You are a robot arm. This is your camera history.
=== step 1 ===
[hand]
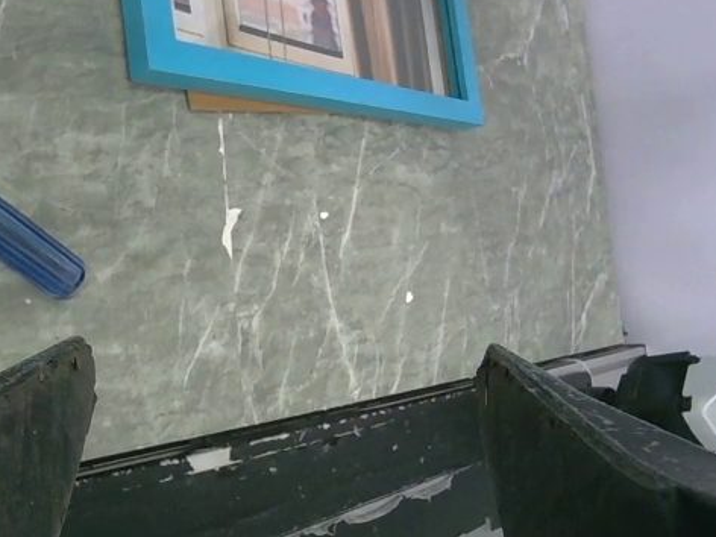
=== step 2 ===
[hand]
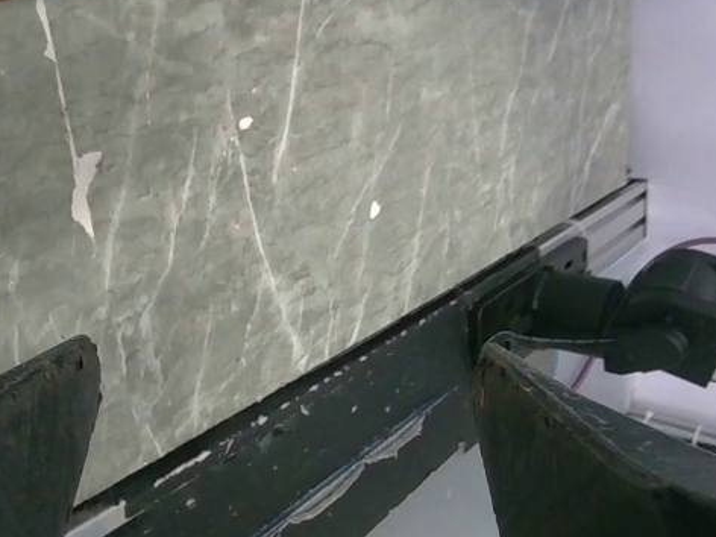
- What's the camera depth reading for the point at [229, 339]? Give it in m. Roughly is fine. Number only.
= 0.30
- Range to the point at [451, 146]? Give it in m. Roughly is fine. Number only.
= 0.43
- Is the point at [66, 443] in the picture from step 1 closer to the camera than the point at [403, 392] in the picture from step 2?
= Yes.
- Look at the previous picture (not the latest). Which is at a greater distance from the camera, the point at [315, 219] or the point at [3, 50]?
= point at [315, 219]
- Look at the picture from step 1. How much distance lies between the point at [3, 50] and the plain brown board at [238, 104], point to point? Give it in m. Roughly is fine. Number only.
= 0.14
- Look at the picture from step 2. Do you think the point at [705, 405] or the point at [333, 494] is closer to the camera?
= point at [333, 494]
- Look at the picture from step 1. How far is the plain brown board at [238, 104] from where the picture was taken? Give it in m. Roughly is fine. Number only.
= 0.41
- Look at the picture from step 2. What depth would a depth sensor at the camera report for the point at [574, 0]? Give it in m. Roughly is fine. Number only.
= 0.55
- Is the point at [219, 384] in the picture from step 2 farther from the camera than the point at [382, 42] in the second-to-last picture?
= No.
